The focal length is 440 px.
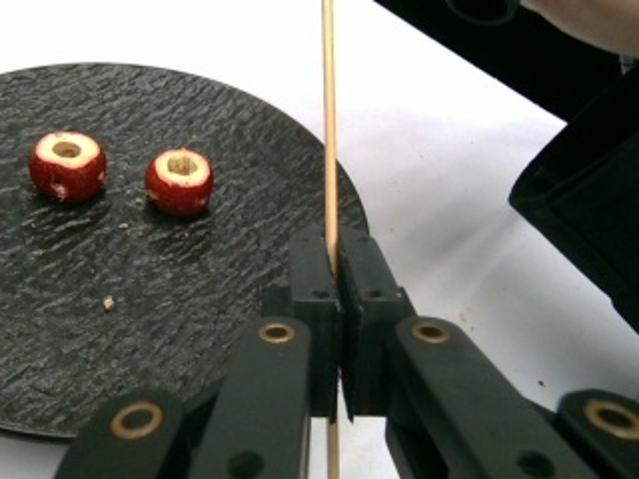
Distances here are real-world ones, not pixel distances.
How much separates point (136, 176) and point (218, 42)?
0.613 ft

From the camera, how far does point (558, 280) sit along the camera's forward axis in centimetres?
26.2

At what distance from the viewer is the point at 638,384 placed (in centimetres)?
22.5

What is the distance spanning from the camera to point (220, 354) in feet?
0.499

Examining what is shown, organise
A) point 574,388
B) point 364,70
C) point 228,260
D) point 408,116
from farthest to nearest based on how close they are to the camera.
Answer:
1. point 364,70
2. point 408,116
3. point 574,388
4. point 228,260

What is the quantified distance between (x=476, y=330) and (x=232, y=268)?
0.402 feet

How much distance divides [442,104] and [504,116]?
2.40 inches

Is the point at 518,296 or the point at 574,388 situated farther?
the point at 518,296

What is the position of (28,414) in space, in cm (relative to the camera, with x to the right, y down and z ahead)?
(-8.2, 4.9, 11.5)

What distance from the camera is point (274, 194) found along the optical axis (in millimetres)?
220

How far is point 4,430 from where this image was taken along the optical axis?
0.361ft

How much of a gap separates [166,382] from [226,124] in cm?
15.3

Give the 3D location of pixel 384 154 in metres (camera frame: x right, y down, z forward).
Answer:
(0.044, -0.058, 0.301)

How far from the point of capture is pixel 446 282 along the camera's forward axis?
0.767 ft

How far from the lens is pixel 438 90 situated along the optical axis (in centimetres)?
39.5

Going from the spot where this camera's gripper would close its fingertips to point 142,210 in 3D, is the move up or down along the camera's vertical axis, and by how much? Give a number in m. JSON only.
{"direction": "up", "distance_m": 0.021}

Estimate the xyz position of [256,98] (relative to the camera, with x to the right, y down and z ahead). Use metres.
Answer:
(-0.038, -0.084, 0.255)

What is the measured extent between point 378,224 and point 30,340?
17.6 centimetres

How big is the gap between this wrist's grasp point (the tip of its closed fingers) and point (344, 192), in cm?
11.4

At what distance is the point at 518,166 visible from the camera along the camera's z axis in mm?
342

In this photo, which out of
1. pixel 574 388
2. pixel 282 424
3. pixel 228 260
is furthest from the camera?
pixel 574 388

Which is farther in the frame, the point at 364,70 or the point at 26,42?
the point at 364,70

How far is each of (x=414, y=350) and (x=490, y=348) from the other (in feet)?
0.537

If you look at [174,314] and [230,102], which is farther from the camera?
[230,102]

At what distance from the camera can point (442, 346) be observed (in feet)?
0.225

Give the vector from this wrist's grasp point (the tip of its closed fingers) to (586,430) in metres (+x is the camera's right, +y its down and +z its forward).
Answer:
(0.033, 0.017, -0.057)

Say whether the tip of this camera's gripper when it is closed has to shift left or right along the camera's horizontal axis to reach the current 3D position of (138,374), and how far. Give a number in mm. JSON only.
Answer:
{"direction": "left", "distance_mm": 60}
